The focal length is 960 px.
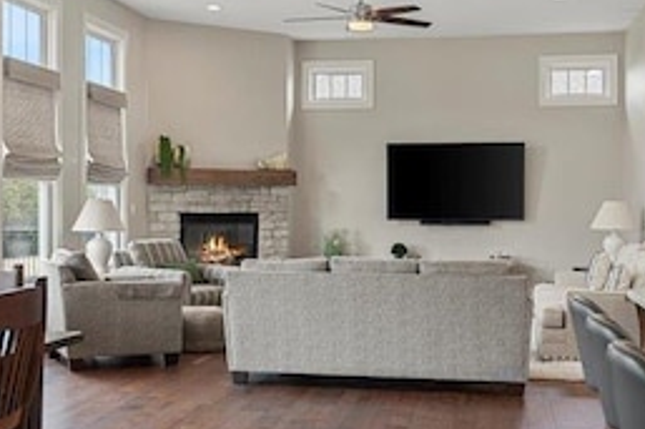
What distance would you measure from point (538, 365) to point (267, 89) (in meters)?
5.16

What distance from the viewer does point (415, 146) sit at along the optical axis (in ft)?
37.3

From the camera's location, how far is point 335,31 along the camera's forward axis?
1090 centimetres

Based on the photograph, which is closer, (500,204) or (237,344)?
(237,344)

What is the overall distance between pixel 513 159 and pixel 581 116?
913 millimetres

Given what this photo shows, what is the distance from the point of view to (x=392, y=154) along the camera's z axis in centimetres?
1140

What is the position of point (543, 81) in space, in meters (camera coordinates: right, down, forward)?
(2.57, -1.55, 11.26)

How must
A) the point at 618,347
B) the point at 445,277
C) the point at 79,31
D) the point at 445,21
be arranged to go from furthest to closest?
the point at 445,21 → the point at 79,31 → the point at 445,277 → the point at 618,347

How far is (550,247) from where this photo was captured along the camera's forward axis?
11.2m

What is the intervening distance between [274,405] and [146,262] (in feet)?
12.2

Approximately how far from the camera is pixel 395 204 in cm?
1139

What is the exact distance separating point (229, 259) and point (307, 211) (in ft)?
5.28

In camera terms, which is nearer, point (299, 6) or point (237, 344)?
point (237, 344)

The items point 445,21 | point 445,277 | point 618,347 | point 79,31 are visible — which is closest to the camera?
point 618,347

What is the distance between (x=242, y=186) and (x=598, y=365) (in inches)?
325

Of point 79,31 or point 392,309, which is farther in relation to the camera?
point 79,31

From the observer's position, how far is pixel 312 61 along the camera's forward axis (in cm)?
1166

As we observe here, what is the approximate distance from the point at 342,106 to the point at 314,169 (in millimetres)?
824

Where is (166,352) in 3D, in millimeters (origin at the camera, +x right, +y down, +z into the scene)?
(-1147, 1017, 7062)

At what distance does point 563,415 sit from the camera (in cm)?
549

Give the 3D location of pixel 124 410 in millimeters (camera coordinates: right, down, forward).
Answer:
(-1155, 1139, 5573)

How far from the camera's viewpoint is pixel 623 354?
218 centimetres

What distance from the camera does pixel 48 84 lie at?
804cm
